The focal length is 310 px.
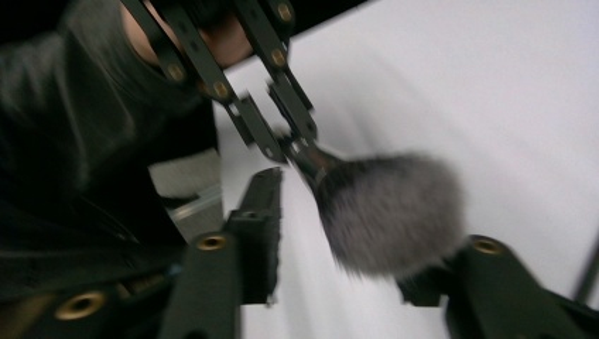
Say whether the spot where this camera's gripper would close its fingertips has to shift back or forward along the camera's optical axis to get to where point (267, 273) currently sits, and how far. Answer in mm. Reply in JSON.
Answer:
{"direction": "back", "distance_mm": 36}

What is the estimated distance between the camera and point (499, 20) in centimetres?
30.9

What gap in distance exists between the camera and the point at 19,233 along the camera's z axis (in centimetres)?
28.2

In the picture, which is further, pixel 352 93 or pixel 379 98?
pixel 352 93

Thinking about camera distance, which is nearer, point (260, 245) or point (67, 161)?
point (260, 245)

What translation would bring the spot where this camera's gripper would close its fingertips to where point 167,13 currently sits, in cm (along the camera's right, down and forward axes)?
(-7.2, -8.4, 3.4)

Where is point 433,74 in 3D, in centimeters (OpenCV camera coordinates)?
(13.0, -9.3, 29.4)

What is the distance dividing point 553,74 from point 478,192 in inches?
5.06

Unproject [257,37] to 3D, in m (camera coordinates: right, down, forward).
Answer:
(-0.020, -0.066, 0.151)

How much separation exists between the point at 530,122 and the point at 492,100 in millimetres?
35

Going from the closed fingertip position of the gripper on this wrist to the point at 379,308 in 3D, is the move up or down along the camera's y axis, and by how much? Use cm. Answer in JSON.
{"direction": "down", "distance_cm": 7.2}

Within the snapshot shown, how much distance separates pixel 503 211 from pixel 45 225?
1.293 ft

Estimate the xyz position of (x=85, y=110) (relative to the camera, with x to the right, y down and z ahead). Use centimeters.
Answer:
(-17.5, -4.9, 25.0)

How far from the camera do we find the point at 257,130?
0.147 meters

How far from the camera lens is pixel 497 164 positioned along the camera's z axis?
8.11 inches

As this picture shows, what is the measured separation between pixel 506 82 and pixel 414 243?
0.249 meters

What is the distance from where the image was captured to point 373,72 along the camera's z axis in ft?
1.090

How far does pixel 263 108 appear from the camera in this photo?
1.223ft

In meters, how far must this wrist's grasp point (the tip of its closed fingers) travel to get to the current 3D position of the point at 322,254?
0.113

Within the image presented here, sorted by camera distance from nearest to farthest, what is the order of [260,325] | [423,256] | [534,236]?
[423,256], [534,236], [260,325]

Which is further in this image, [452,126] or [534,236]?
[452,126]

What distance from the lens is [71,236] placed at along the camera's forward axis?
31.6 centimetres

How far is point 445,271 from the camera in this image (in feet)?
0.224

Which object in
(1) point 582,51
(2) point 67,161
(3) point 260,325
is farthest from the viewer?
(2) point 67,161

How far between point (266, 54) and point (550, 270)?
182 millimetres

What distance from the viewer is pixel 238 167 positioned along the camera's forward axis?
1.034ft

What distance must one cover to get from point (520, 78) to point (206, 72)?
0.248 meters
